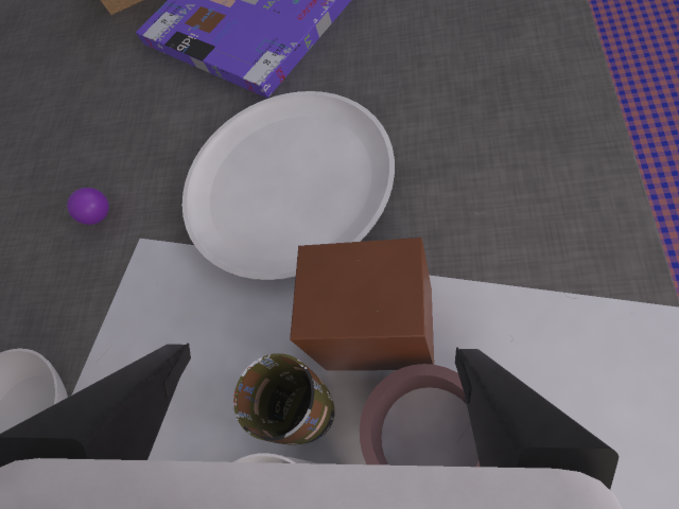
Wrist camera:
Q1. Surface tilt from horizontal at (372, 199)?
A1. 19 deg.

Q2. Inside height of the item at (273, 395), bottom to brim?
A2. 7.9 cm.

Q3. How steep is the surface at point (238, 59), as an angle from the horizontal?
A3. 0 deg.

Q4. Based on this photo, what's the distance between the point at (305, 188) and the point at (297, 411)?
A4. 21.8 cm.

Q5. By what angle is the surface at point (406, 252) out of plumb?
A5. 90 deg.

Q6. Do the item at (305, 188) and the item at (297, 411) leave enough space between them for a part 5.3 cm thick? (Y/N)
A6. Y.

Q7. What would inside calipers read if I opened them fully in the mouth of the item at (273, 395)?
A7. 5.3 cm.

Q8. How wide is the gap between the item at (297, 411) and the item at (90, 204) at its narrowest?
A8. 28.5 cm.

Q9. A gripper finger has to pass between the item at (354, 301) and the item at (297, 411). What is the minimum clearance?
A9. 0.8 cm.

